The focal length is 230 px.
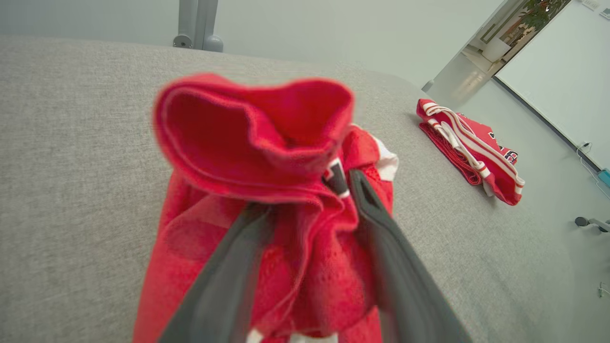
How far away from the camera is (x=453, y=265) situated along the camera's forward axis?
7.80 inches

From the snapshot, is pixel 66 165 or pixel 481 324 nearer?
pixel 66 165

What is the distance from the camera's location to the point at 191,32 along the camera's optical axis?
491 millimetres

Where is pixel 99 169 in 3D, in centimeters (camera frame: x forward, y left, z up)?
(12.6, 11.6, -0.4)

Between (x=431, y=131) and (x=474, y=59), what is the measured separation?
4.79m

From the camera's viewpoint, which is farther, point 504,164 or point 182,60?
point 504,164

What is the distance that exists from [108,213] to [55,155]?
48 millimetres

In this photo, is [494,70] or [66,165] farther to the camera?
[494,70]

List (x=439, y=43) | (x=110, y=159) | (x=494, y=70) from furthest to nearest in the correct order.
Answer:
1. (x=494, y=70)
2. (x=439, y=43)
3. (x=110, y=159)

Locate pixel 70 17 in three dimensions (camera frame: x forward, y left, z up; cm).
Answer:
(36.9, 40.4, 24.6)

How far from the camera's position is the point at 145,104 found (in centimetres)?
16.9

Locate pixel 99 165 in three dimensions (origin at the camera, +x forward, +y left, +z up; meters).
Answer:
(0.127, 0.117, -0.002)

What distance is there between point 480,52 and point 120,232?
5158mm

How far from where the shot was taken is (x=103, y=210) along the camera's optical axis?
0.11m

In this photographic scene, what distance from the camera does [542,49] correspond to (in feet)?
9.79

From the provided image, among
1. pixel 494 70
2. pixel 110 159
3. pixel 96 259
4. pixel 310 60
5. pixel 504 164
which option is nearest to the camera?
pixel 96 259

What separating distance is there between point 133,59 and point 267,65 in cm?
14.3

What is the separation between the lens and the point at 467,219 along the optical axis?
0.25m

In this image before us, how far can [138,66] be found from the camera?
0.646 feet

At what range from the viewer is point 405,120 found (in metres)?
0.34

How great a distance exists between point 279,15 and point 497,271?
0.62 metres

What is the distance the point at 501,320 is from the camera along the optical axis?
189 mm
